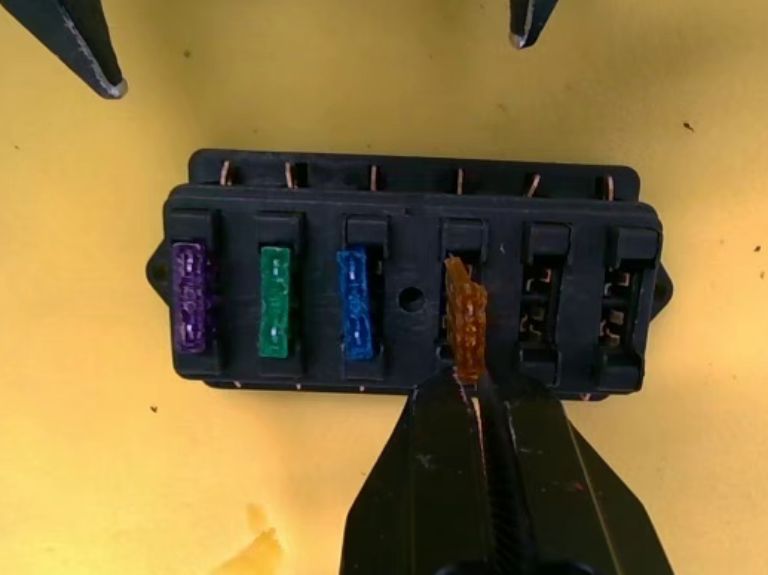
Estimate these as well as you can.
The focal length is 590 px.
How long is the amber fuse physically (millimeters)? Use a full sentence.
Based on the photo, the length of the amber fuse is estimated at 22 millimetres.
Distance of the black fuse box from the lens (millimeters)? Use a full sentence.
The picture puts the black fuse box at a depth of 115 millimetres.
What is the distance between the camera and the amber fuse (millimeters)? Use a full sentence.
Along the camera's viewing axis, the amber fuse is 106 millimetres out.
